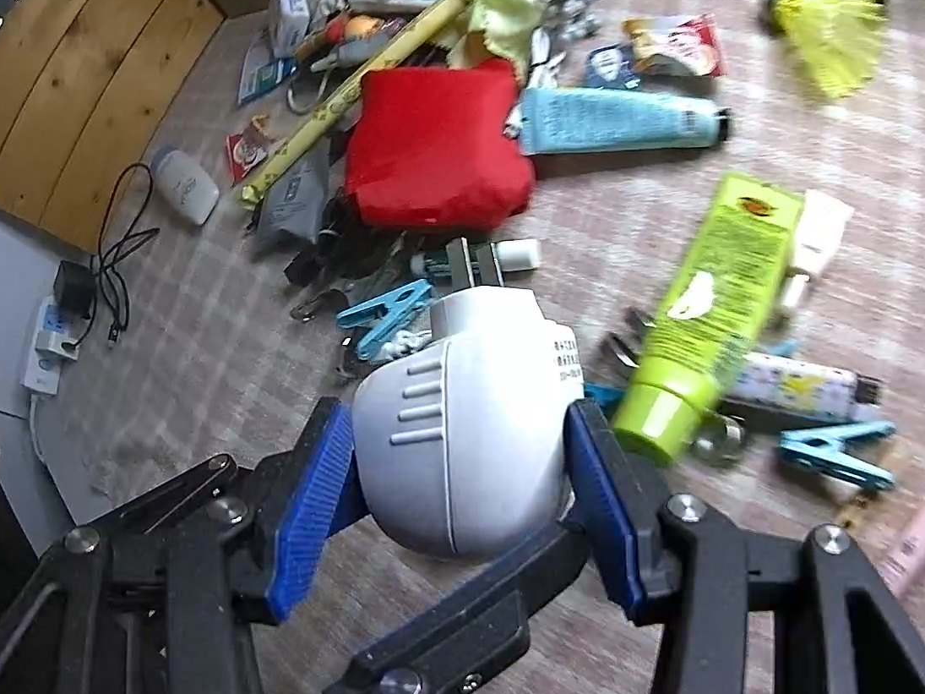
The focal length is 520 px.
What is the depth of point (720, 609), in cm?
5.3
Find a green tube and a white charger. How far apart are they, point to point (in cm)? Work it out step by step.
Green tube: pixel (710, 303), depth: about 19.3 cm
White charger: pixel (465, 456), depth: about 10.5 cm
Difference across the image: about 10.5 cm
Depth difference = 19.3 - 10.5 = 8.8 cm
Straight-line distance = sqrt(difference across the image^2 + depth difference^2) = sqrt(10.5^2 + 8.8^2) = 13.7 cm
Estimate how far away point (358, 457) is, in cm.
11.3
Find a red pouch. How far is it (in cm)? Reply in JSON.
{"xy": [436, 151], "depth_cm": 27.0}
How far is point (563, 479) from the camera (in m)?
0.110
